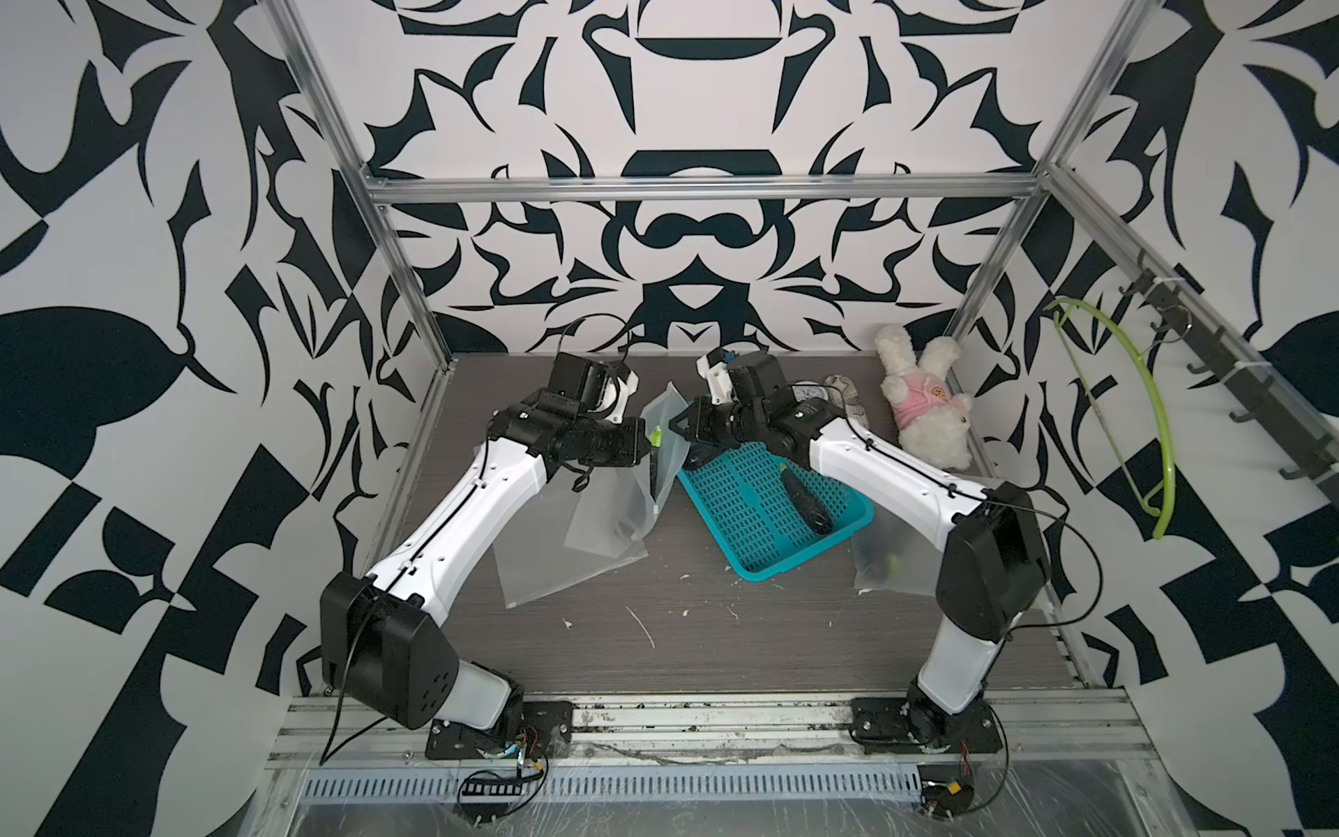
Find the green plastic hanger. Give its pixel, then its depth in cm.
(1161, 501), 67.6 cm
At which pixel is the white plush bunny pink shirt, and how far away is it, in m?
(929, 413), 1.009 m
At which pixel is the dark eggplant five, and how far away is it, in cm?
(814, 512), 93.1 cm
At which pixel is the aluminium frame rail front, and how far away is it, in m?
(1100, 733), 0.764 m
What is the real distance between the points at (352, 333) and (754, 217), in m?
0.760
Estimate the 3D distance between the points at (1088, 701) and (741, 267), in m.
0.927
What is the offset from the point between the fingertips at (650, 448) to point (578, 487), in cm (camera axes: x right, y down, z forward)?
-8.7, 4.2, -12.4
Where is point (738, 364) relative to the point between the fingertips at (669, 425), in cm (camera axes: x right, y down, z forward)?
8.8, -8.3, -17.2
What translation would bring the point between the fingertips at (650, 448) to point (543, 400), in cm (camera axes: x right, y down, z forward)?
-11.7, -7.0, -18.3
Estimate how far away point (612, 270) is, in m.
1.097
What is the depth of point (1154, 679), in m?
0.736
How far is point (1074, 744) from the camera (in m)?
0.742
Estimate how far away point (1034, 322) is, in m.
0.974
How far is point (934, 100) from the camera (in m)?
0.847
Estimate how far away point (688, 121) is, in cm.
86.8
